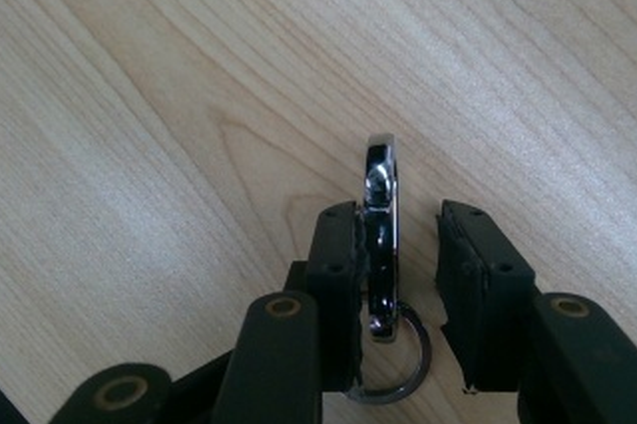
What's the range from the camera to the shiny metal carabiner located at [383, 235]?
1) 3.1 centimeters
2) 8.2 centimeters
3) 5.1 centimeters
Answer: 2
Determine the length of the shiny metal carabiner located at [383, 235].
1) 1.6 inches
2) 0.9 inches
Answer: 1
